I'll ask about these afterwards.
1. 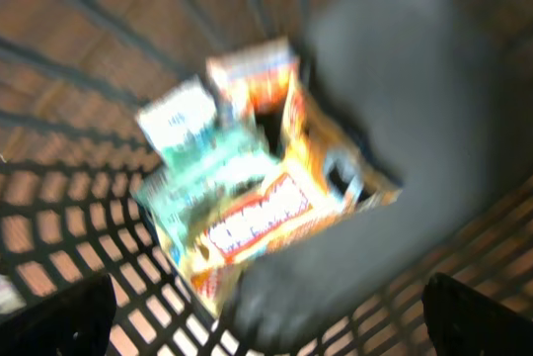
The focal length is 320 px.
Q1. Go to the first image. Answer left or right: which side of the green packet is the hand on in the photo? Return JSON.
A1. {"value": "right"}

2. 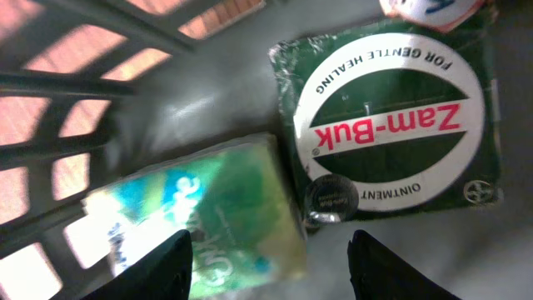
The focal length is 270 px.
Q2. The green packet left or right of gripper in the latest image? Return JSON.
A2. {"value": "right"}

